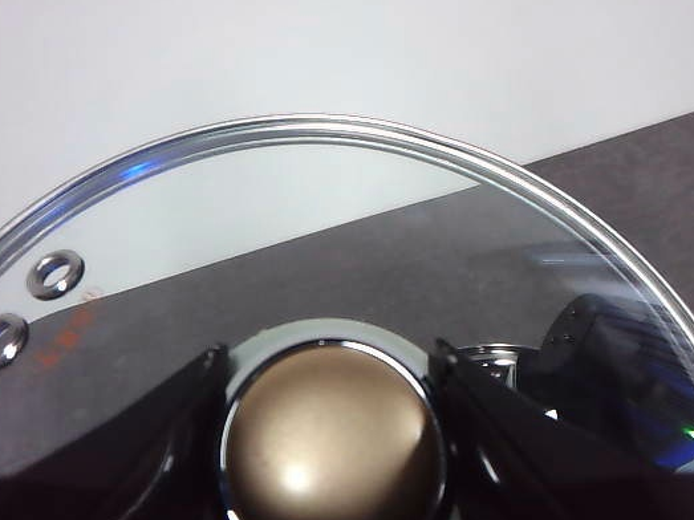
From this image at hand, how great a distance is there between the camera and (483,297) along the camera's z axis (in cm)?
83.9

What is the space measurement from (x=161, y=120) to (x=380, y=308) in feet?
1.325

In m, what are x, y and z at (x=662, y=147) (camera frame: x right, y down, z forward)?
(0.549, -0.196, 1.065)

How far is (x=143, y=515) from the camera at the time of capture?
8.6cm

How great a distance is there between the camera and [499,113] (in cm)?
98.7

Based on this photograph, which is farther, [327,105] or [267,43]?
[327,105]

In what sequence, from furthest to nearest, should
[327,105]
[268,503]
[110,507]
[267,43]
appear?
[327,105] → [267,43] → [268,503] → [110,507]

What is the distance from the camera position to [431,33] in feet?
2.851

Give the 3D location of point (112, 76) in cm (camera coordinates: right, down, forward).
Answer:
(-31.0, -24.3, 78.4)

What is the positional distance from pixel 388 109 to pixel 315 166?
14.3cm

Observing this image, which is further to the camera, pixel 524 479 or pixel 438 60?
pixel 438 60

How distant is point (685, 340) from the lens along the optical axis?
0.705ft

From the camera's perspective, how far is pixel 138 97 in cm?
80.5

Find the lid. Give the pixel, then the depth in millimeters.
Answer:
(293, 186), 954 millimeters

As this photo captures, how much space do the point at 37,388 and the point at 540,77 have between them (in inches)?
34.73

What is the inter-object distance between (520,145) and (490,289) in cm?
32.4

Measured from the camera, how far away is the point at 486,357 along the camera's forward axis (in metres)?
0.514

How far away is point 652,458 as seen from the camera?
12.04 inches
